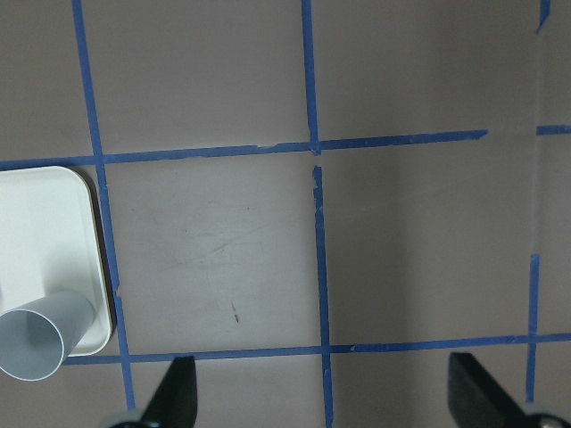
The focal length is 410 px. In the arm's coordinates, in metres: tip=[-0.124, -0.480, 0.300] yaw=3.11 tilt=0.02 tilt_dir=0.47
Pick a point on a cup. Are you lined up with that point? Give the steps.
Cup: pixel (42, 330)
Spot straight below the gripper: (305, 232)
Error right in the picture: about -0.297 m
Error up in the picture: about -0.101 m
Picture right, in the arm's axes = (cos(yaw), sin(yaw)) = (cos(3.11), sin(3.11)) = (-1.000, 0.032)
Picture up, in the arm's axes = (-sin(yaw), cos(yaw)) = (-0.032, -1.000)
Move = error right * picture right + error up * picture up = -0.297 * (-1.000, 0.032) + (-0.101) * (-0.032, -1.000) = (0.300, 0.091) m
Target = tip + move = (-0.124, -0.480) + (0.300, 0.091) = (0.176, -0.389) m
Length of the move = sqrt(0.300^2 + 0.091^2) = 0.313 m
Lined up (within 0.02 m)? 0.313 >= 0.02, so no
